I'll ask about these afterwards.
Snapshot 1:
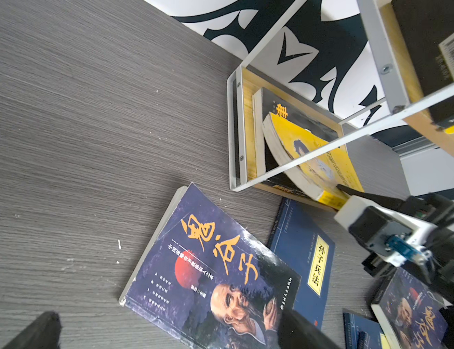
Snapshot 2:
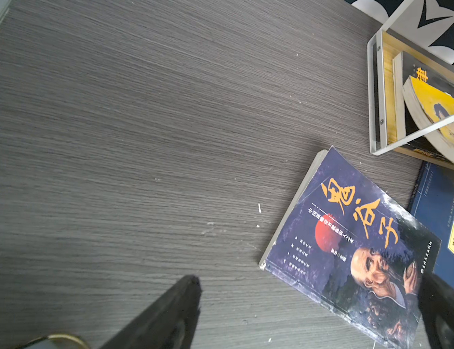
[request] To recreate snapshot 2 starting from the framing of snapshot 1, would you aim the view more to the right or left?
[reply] Left
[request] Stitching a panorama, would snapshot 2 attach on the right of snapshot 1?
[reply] No
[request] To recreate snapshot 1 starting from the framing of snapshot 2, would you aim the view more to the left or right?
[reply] Right
